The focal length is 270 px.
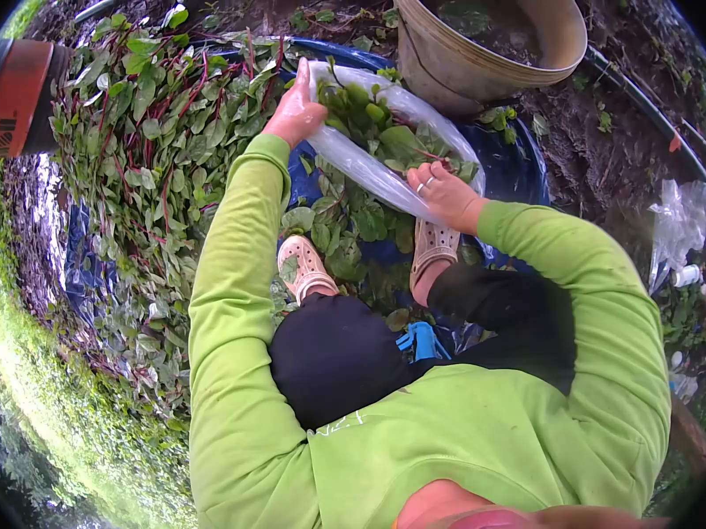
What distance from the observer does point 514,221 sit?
12.39 inches

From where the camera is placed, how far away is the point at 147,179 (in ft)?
1.473

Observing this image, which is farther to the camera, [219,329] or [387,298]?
[387,298]

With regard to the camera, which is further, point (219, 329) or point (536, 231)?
point (536, 231)

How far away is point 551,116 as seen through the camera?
52.4 centimetres

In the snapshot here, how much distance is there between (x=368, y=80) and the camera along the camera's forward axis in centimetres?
42.4

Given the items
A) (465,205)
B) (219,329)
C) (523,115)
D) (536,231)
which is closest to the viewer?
(219,329)

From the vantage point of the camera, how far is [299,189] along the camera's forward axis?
621 millimetres

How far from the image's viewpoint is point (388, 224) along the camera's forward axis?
0.641 metres

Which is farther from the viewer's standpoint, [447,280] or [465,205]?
[447,280]

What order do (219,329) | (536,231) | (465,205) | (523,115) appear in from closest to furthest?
1. (219,329)
2. (536,231)
3. (465,205)
4. (523,115)

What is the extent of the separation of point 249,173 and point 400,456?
31.1cm

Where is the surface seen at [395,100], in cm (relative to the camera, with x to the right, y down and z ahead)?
(8.1, -30.4, 43.0)

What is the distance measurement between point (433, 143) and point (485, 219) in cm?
19.2

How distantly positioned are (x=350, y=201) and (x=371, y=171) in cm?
23.5

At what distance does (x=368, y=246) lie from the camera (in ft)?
2.140

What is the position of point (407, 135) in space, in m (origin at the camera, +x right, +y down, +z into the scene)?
(0.099, -0.234, 0.446)

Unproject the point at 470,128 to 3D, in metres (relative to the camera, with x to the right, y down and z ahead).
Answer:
(0.299, -0.340, 0.574)

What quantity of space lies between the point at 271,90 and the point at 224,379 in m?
0.640

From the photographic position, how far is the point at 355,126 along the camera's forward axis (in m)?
0.477

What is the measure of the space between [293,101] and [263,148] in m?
0.085

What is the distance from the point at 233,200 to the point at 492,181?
61.7cm

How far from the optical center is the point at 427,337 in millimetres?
668
